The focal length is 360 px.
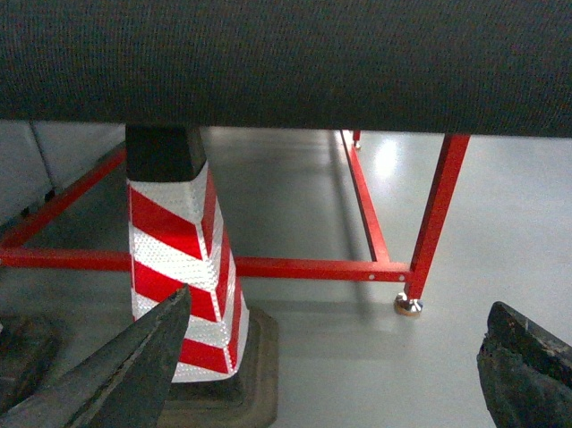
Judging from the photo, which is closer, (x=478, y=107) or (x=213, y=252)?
(x=478, y=107)

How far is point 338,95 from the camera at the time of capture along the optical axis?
0.141 metres

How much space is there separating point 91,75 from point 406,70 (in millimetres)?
119

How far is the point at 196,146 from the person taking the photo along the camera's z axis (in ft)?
1.828

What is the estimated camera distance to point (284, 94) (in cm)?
14.1

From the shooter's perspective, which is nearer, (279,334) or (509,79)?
(509,79)

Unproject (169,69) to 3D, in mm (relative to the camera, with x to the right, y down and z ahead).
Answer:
(-43, -54, 135)

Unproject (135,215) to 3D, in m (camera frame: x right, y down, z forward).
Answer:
(-0.233, 0.003, 0.558)

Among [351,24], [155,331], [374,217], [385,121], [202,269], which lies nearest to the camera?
[155,331]

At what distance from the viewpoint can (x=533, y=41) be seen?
124 mm

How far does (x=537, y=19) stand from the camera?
12.1 cm

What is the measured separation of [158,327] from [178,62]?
96 millimetres

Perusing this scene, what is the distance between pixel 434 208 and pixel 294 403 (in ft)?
1.761

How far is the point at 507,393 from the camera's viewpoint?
83 millimetres

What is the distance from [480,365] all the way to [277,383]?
742 mm

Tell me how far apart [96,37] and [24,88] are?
38 mm

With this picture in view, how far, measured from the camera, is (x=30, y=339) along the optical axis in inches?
32.47

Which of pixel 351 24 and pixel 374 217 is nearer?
pixel 351 24

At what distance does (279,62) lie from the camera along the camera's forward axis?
132 millimetres

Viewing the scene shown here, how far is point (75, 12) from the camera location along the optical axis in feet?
0.410

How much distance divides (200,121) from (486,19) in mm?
117

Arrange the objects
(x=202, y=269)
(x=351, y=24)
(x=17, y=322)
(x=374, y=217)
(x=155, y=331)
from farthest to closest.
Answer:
(x=374, y=217), (x=17, y=322), (x=202, y=269), (x=351, y=24), (x=155, y=331)

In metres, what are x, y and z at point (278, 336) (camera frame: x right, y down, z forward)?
(-0.018, 0.315, 0.912)
